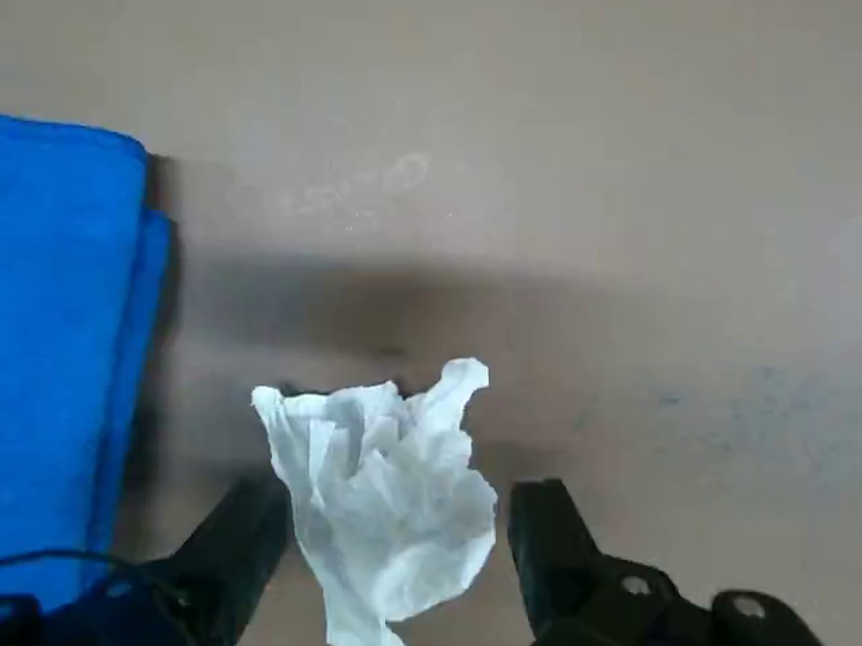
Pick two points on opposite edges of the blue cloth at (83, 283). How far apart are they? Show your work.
Physical size ≈ 12.8 cm
Endpoints: (83, 127), (83, 548)
Size in the image = 548 − 127 = 421 px
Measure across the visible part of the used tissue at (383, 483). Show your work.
Physical size ≈ 7.7 cm
Endpoints: (370, 386), (402, 619)
Size in the image = √((402 − 370)² + (619 − 386)²) = 235 px
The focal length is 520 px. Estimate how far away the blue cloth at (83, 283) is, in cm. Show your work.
Depth = focal length × physical size / size in the image = 520 × 12.8 / 421 = 15.8 cm
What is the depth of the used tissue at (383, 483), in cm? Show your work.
Depth = focal length × physical size / size in the image = 520 × 7.7 / 235 = 17.0 cm
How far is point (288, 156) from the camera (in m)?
0.178
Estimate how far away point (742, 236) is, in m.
0.192
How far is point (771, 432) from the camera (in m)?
0.205
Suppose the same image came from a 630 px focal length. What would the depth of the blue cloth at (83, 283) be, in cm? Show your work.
Depth = focal length × physical size / size in the image = 630 × 12.8 / 421 = 19.2 cm
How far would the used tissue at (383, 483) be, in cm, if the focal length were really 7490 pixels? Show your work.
Depth = focal length × physical size / size in the image = 7490 × 7.7 / 235 = 245.4 cm
